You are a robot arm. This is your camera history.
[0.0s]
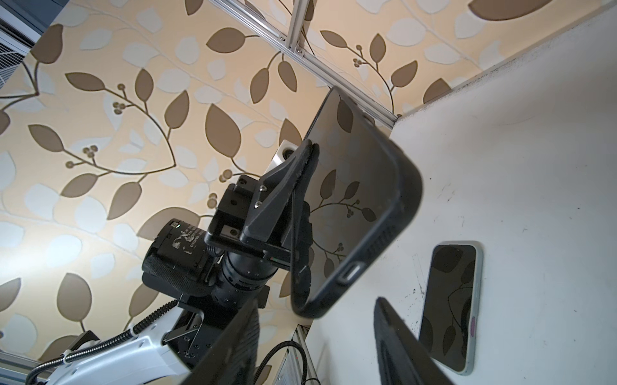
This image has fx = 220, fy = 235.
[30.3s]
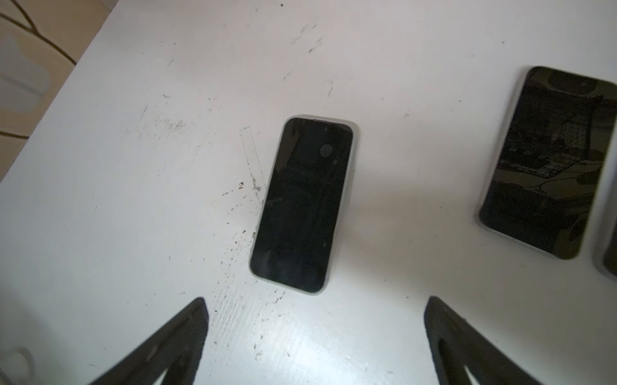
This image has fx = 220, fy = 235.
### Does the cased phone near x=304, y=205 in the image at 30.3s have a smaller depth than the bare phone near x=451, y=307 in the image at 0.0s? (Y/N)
Y

